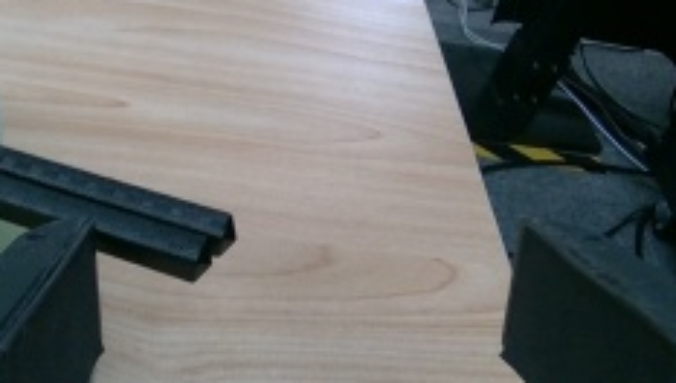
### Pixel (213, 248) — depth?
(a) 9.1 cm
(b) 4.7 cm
(a)

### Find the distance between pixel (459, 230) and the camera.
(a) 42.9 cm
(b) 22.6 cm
(b)

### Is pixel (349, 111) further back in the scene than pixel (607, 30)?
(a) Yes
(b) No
(b)

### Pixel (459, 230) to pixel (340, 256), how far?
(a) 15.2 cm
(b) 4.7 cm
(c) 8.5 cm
(b)

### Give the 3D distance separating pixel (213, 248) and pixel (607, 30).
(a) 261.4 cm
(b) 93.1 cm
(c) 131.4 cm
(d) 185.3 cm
(c)

